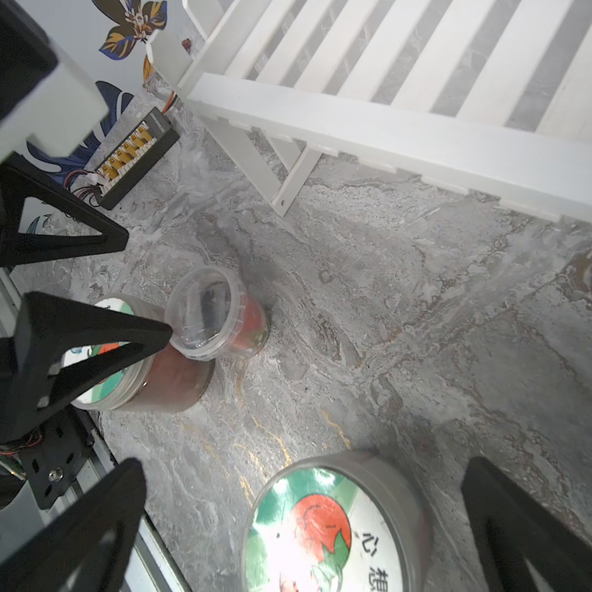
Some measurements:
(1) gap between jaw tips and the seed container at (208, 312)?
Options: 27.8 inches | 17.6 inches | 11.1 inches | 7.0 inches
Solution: 7.0 inches
